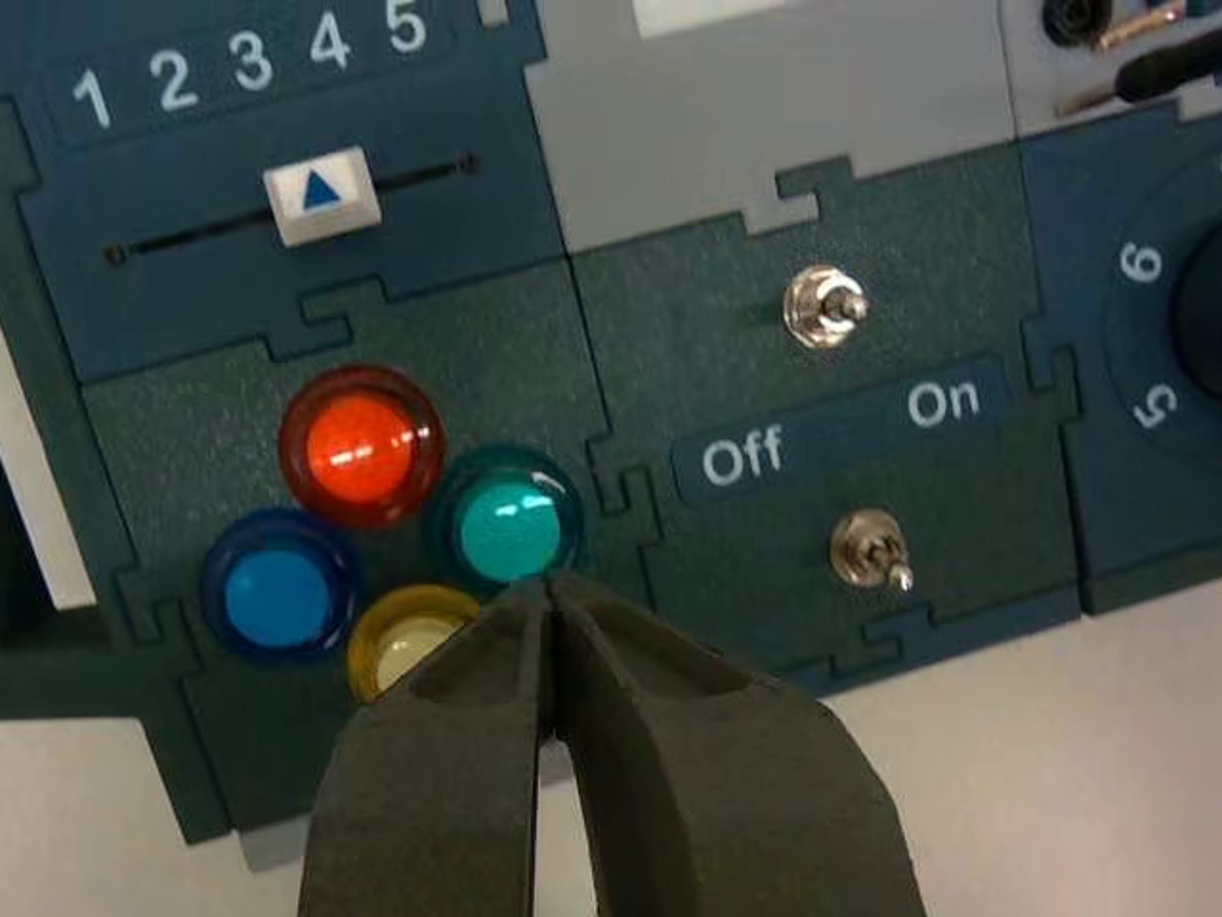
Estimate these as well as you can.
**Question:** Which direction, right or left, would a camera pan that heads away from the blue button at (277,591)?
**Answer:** Right.

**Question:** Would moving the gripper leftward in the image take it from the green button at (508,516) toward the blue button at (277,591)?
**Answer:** Yes.

